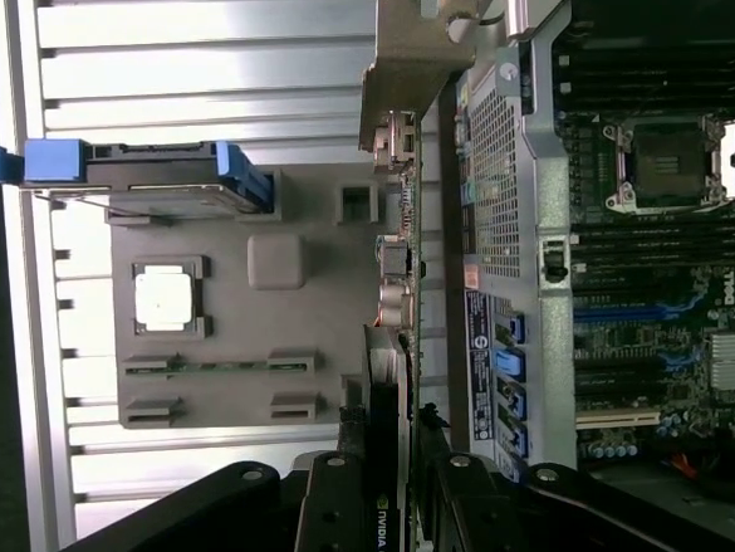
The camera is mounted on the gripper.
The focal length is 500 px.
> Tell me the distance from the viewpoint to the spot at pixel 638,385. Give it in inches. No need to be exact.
Roughly 16 inches.
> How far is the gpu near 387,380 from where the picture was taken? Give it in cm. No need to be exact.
It's roughly 14 centimetres from the lens.
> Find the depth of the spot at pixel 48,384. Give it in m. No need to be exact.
I'd say 0.40 metres.
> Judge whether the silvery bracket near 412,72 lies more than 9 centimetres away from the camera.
yes
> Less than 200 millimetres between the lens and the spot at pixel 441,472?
yes
